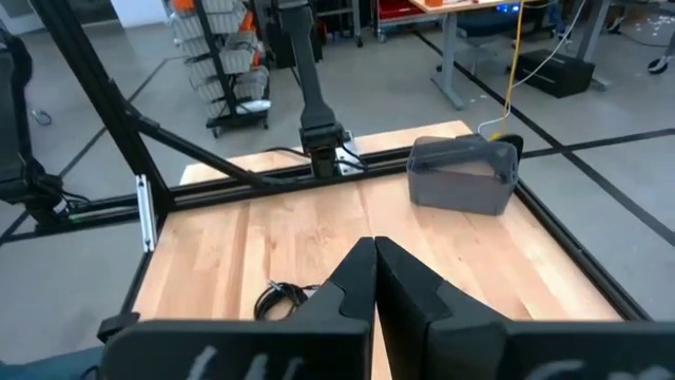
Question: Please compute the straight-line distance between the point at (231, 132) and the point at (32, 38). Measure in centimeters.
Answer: Best guess: 493.2 centimeters.

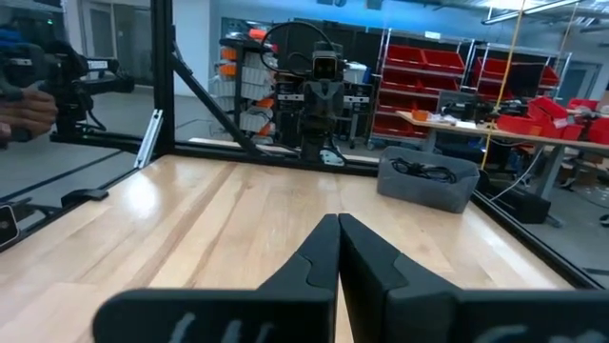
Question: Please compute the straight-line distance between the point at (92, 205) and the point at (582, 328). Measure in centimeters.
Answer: Best guess: 56.2 centimeters.

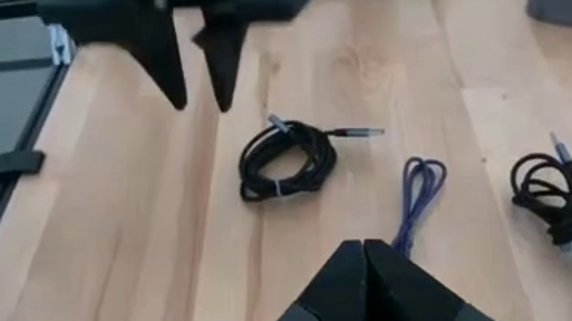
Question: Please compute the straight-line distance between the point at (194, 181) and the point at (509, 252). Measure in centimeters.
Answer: Best guess: 25.7 centimeters.

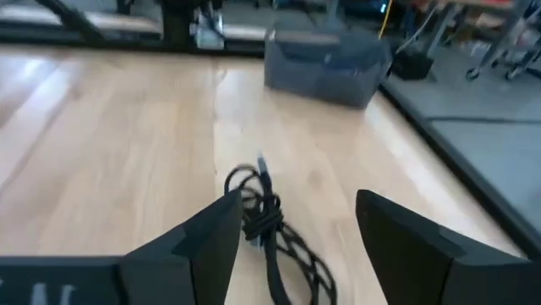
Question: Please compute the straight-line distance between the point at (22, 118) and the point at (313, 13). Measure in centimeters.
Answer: Best guess: 419.7 centimeters.

